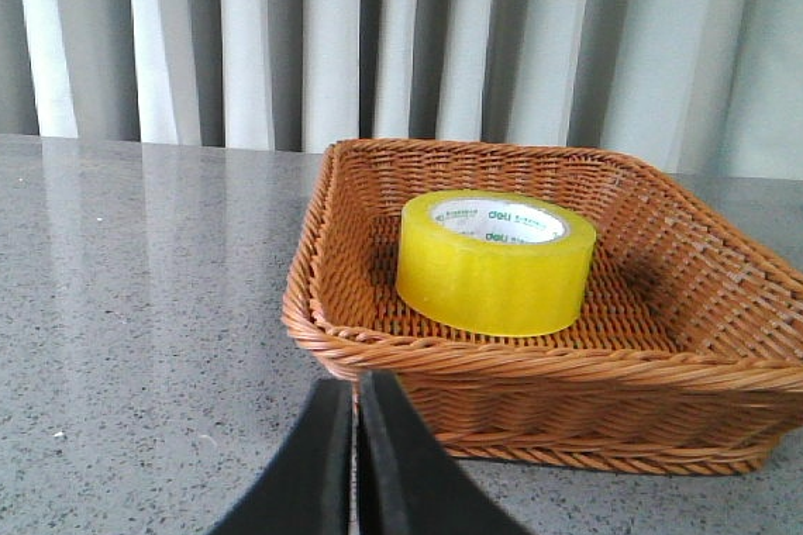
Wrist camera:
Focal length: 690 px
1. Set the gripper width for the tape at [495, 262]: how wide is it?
Approximately 105 millimetres
